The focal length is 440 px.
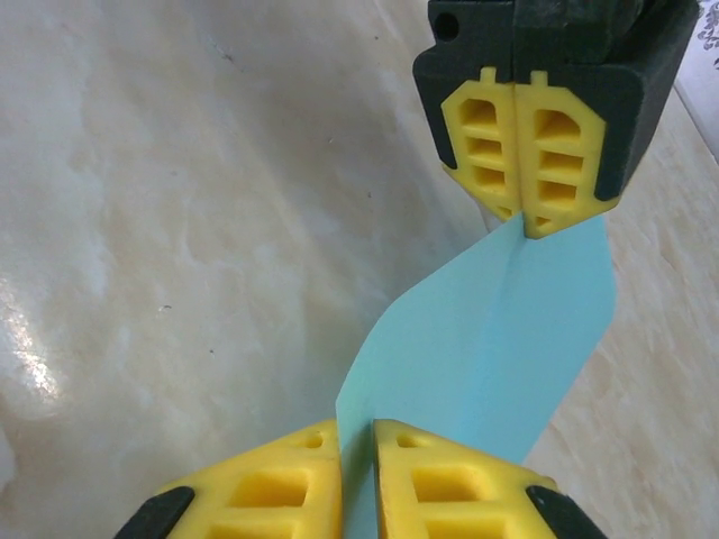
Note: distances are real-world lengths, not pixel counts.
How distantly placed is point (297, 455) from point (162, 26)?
14.2 cm

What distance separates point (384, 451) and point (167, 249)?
8.2 centimetres

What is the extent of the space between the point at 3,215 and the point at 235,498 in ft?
0.290

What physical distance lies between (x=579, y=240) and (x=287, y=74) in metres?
0.136

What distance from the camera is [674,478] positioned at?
0.734ft

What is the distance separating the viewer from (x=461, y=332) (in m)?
0.132

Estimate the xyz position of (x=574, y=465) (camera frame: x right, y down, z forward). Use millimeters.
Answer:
(91, 81, 184)

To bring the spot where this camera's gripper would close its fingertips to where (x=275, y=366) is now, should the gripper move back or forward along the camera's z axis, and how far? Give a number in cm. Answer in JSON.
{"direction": "forward", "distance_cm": 3.3}

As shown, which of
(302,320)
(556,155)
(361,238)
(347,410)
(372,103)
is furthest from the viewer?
(372,103)

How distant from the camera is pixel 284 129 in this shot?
157mm

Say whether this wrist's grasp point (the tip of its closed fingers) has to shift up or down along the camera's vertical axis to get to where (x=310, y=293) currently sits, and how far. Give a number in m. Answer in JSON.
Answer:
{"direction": "up", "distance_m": 0.029}

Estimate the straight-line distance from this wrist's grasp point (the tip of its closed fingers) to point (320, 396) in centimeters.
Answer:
4.0

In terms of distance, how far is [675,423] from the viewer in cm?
24.3

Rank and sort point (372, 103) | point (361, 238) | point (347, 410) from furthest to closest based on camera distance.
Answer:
1. point (372, 103)
2. point (361, 238)
3. point (347, 410)

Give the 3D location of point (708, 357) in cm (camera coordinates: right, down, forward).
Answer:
(23.6, 5.6, 29.6)

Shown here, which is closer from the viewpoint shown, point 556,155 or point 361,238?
point 556,155

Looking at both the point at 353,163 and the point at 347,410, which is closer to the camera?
the point at 347,410

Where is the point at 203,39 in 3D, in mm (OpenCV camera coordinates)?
(-54, -81, 151)

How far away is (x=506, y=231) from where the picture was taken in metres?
0.135

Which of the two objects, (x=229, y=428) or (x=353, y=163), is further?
(x=353, y=163)

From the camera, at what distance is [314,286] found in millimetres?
142

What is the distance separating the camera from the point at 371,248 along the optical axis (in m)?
0.161

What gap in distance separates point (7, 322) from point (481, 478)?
102 millimetres

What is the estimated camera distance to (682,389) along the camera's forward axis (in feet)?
0.855

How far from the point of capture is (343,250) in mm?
154

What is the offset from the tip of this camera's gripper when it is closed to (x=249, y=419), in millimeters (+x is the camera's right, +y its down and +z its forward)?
(-30, 3, 24)

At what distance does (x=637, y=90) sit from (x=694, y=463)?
0.816ft
